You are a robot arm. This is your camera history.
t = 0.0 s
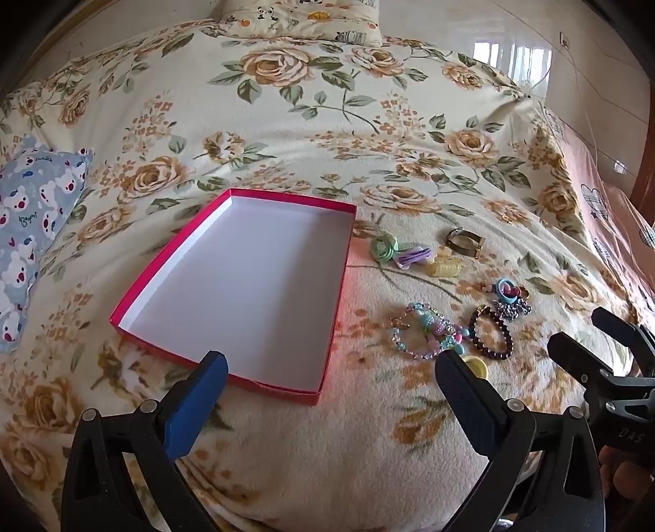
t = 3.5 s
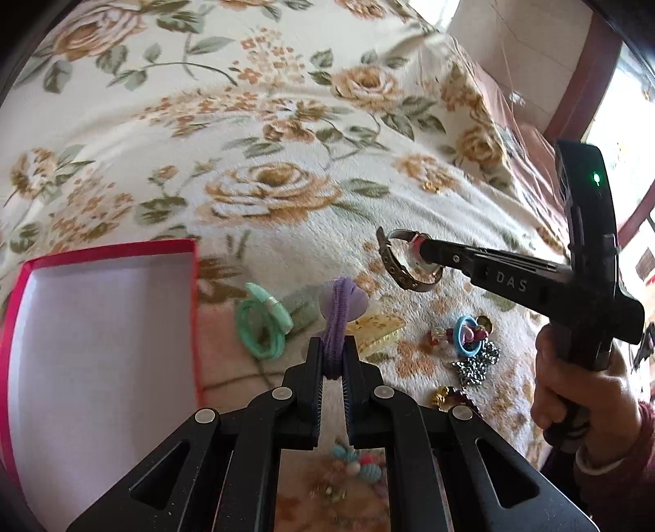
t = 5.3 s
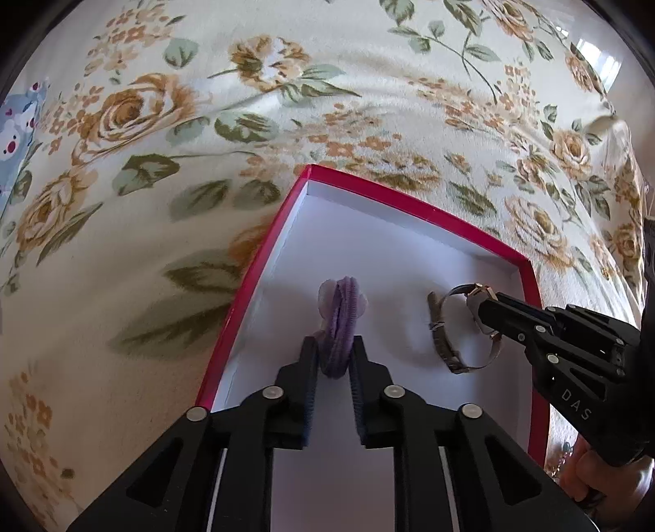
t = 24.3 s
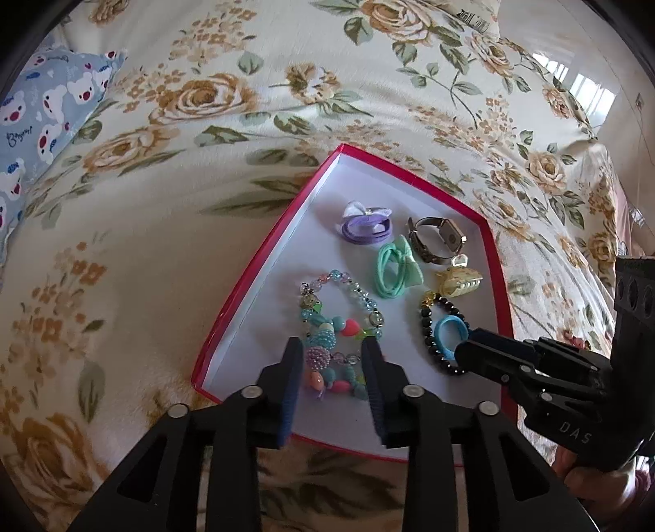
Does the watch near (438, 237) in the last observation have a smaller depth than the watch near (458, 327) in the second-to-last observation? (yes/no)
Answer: No
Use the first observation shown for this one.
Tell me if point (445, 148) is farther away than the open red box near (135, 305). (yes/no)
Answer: Yes
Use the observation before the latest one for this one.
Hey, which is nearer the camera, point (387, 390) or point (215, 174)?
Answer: Point (387, 390)
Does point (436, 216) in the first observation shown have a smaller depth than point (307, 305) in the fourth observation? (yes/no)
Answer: No
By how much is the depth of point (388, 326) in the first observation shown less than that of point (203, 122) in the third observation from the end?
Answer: 64 mm
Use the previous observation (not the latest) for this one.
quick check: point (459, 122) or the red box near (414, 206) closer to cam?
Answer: The red box near (414, 206)
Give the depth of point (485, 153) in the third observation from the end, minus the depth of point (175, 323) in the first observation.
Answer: 265 mm
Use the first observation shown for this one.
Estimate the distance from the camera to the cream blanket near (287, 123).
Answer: 503 mm
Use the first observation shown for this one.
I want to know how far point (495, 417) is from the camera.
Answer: 58 mm
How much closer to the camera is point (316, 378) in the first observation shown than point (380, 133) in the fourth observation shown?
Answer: 179 mm
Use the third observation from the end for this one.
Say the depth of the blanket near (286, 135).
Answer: 341 mm
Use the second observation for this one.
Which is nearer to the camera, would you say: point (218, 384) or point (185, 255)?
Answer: Point (218, 384)
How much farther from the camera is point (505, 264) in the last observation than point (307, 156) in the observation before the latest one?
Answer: 60 mm
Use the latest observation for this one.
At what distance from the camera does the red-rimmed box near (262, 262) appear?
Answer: 154 mm
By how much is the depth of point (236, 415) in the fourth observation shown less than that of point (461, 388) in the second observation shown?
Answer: 110 mm
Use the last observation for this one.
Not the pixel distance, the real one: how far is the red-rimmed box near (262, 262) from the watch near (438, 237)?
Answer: 194 mm
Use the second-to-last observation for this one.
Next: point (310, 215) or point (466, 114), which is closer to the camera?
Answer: Point (310, 215)
